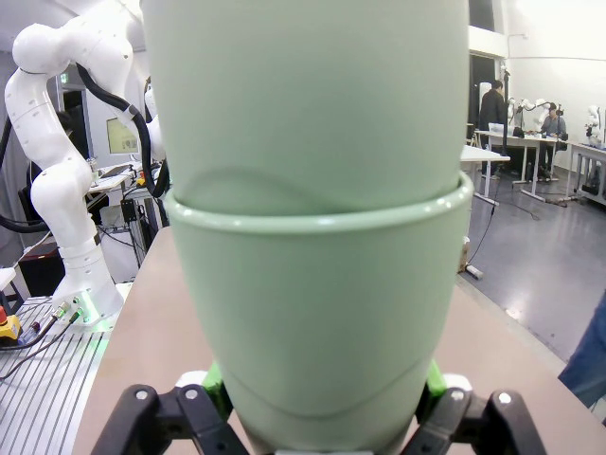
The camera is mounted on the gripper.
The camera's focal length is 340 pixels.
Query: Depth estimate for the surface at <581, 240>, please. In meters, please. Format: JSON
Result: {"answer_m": 2.651}
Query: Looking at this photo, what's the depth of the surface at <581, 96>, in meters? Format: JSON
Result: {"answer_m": 3.664}
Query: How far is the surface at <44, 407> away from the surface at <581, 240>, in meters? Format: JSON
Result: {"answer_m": 4.012}
